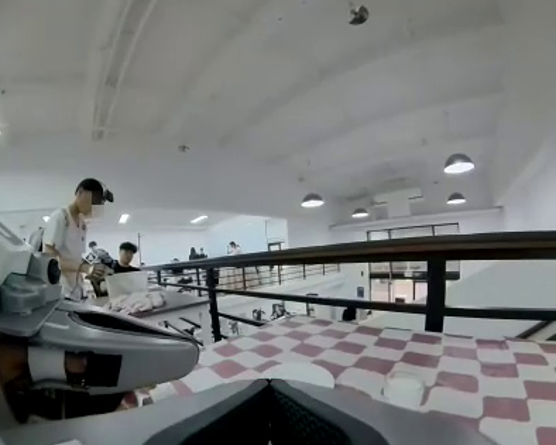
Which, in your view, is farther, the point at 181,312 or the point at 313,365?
the point at 181,312

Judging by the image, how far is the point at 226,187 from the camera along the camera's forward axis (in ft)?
15.339

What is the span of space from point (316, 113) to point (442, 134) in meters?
2.599

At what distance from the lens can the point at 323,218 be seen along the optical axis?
599.3cm

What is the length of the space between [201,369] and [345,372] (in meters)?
0.334

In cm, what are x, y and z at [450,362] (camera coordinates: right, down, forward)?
(38.5, 27.9, 32.5)

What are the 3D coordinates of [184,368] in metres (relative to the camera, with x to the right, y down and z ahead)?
(-0.058, 0.086, 0.103)

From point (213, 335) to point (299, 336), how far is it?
39.23 inches

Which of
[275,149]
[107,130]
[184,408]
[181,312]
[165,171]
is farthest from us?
[275,149]

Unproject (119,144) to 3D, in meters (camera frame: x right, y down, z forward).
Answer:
(-2.747, -1.501, 3.277)

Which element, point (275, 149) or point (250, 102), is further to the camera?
point (275, 149)

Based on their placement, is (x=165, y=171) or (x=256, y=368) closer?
(x=256, y=368)

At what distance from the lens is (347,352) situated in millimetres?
454

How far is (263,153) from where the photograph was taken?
4867 millimetres

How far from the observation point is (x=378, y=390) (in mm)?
286

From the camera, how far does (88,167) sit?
2.926 meters

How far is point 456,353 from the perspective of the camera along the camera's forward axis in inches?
13.90

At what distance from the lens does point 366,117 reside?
146.26 inches

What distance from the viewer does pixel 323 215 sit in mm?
6008

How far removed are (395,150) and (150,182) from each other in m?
5.055

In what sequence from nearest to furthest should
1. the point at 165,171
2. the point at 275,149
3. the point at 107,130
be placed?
1. the point at 107,130
2. the point at 165,171
3. the point at 275,149

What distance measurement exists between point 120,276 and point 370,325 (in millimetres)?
1687

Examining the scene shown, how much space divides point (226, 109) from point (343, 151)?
8.637 ft
